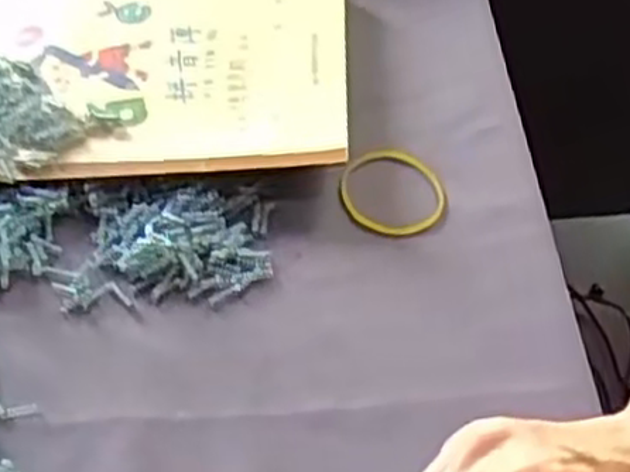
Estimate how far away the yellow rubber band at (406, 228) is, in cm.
42.5
